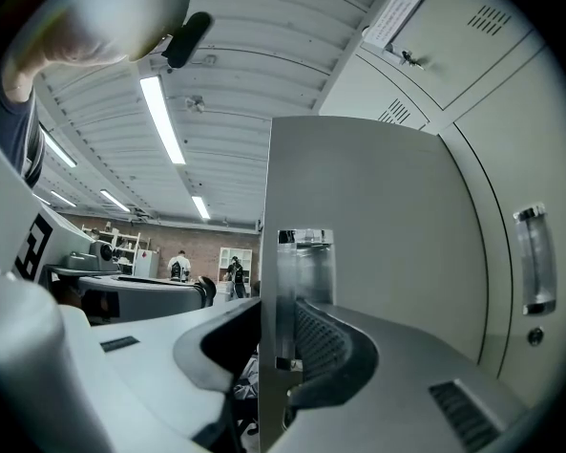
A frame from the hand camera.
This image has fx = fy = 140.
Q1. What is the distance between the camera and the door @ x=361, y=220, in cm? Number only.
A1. 11.1

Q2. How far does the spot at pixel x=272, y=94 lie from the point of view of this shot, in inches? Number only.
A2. 48.2

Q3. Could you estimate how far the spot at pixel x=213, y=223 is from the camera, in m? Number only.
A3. 4.356

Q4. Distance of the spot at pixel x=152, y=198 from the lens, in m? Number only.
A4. 2.971

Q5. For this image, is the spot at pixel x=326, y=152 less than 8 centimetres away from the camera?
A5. Nope.

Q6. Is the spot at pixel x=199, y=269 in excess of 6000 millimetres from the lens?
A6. Nope.

